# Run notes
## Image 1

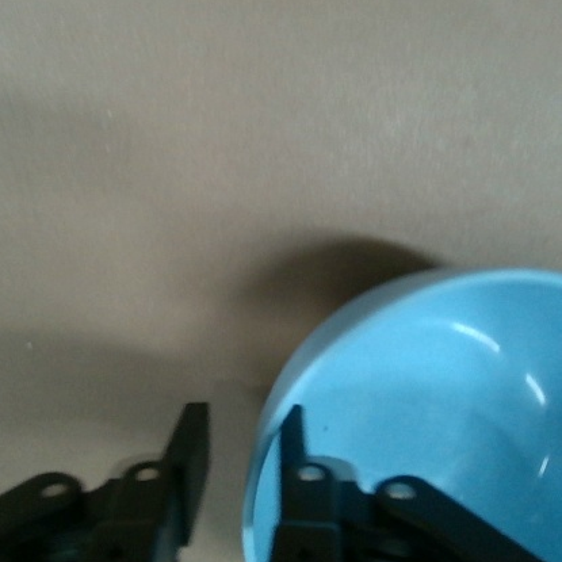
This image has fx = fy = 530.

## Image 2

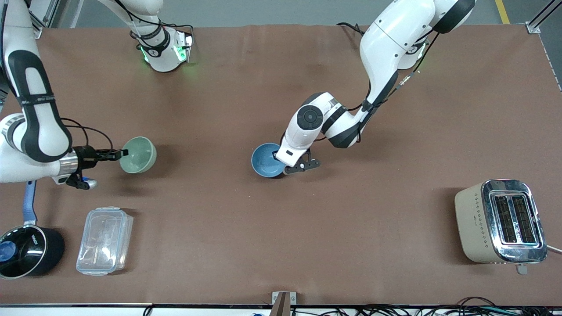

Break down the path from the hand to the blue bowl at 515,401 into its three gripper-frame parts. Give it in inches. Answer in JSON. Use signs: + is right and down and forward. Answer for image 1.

{"right_in": 3.8, "down_in": -0.3, "forward_in": 0.9}

